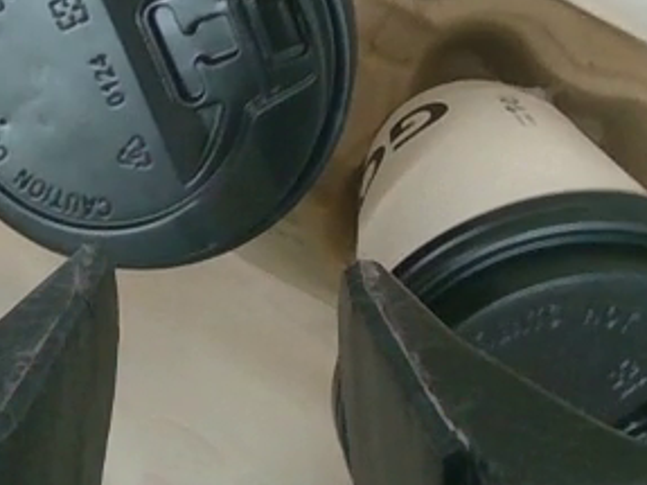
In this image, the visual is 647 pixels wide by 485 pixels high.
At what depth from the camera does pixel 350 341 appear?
13.0 centimetres

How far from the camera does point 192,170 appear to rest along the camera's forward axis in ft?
0.628

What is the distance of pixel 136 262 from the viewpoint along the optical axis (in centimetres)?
19.9

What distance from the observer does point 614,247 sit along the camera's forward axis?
0.182 metres

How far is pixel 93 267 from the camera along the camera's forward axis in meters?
0.134

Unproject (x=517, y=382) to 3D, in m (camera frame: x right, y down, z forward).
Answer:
(0.019, 0.013, 0.098)

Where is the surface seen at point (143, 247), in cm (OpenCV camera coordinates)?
(-3.7, 0.1, 19.7)

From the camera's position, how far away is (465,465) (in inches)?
2.89

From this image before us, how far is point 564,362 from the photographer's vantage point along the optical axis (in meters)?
0.184

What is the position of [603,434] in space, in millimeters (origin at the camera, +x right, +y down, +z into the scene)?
(23, 16, 84)

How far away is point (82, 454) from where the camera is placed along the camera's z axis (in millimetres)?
114

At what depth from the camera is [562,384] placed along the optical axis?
186 mm
